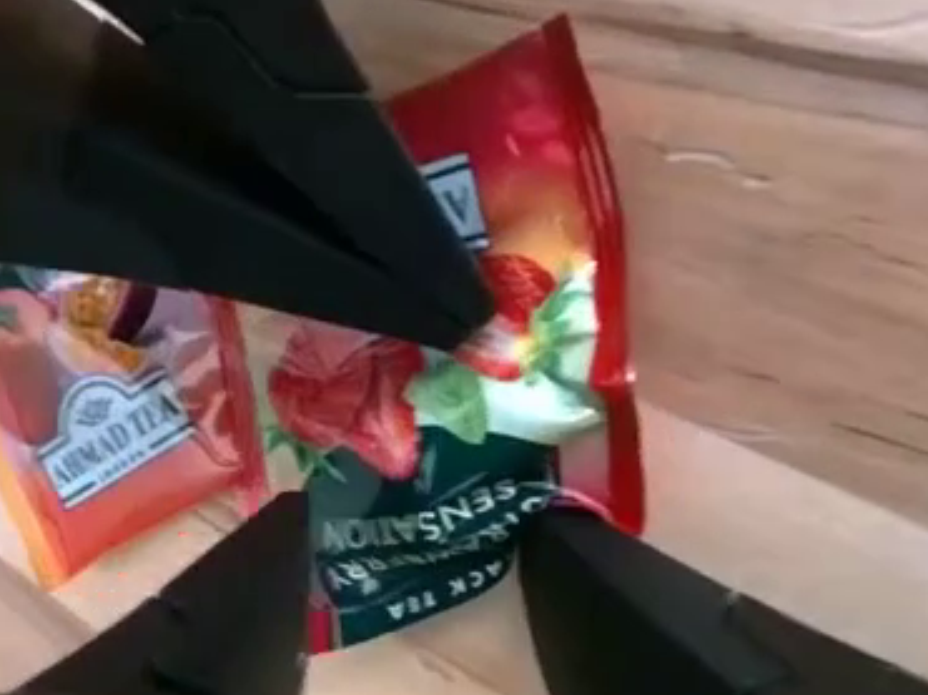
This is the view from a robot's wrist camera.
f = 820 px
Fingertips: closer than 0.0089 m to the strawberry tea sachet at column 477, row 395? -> No
